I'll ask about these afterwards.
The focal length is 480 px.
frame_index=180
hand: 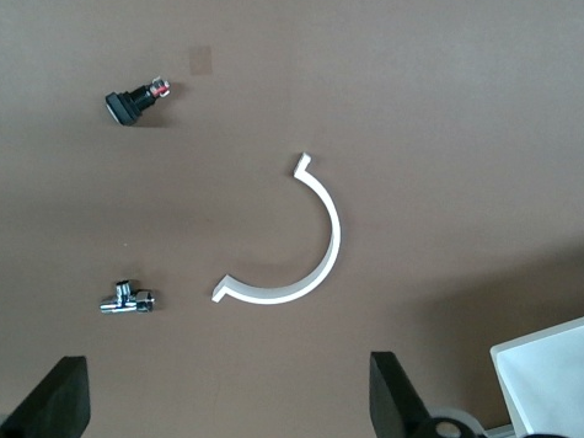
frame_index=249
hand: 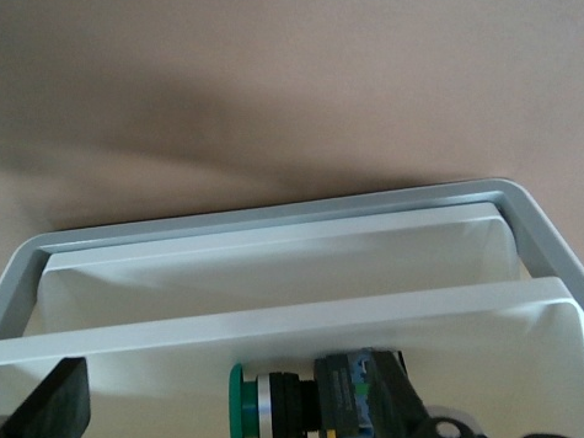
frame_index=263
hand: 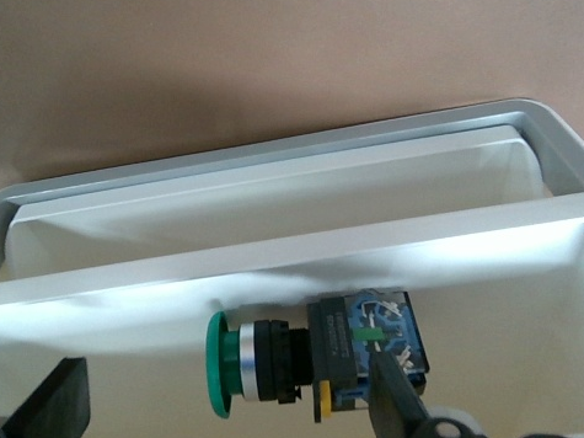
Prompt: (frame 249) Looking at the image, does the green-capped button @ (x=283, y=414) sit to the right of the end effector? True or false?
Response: True.

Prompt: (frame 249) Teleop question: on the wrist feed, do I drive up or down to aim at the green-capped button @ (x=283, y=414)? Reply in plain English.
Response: Shift down.

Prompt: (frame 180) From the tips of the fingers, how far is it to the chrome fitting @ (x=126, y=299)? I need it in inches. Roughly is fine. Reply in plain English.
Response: Something like 16 inches.

